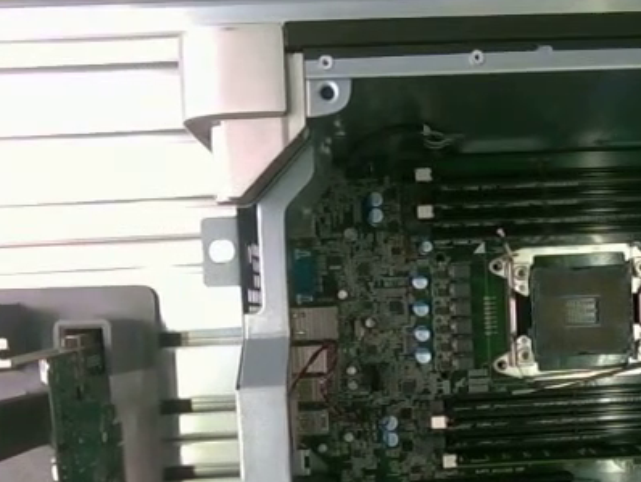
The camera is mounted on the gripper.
[INFO] width across the silver bracket at pixel (242, 81) (centimeters): 4
[INFO] nearer item, the silver bracket at pixel (242, 81) vs the motherboard at pixel (556, 352): silver bracket
